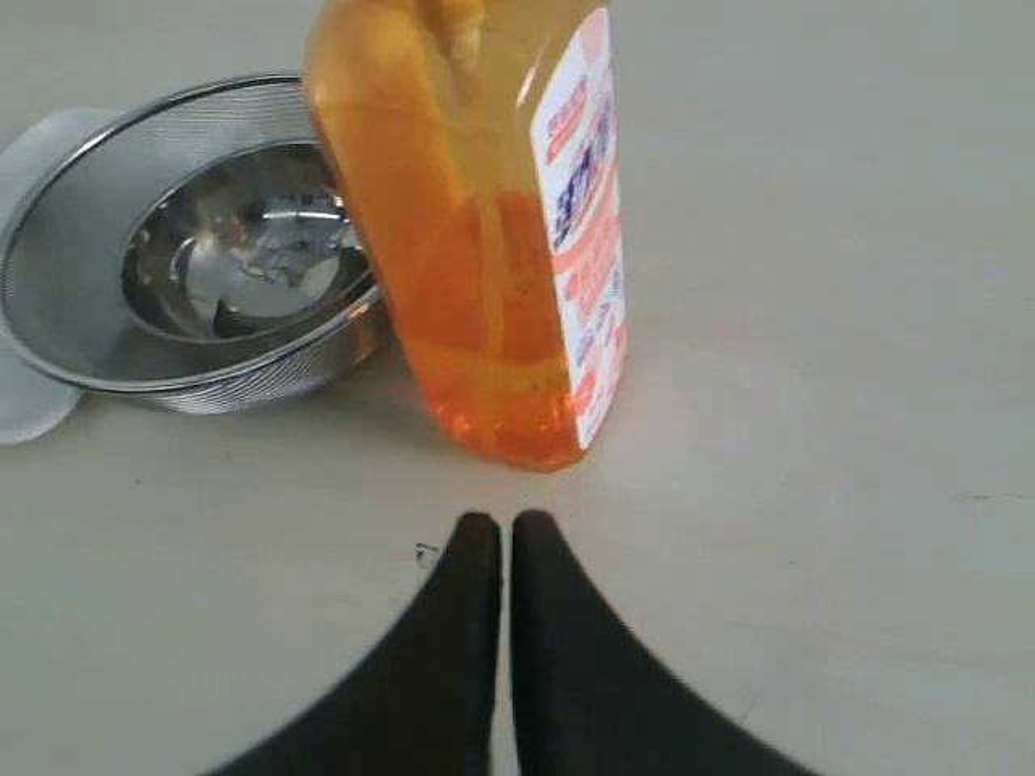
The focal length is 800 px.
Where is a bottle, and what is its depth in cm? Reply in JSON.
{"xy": [464, 112], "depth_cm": 22.6}
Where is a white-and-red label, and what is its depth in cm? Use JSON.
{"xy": [573, 125], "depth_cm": 24.7}
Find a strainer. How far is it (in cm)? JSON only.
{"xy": [185, 270], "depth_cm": 39.7}
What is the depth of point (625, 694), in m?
0.07
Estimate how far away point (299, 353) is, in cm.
33.1
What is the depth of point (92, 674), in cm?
33.8
